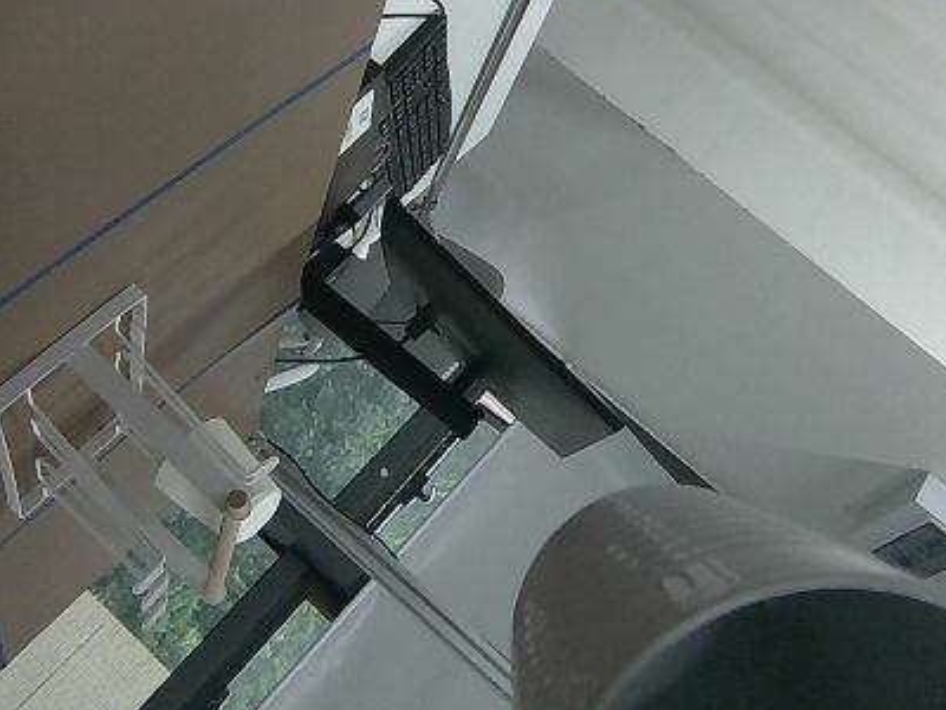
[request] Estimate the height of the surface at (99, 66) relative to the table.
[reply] 0.0 cm
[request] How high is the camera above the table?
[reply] 28.6 cm
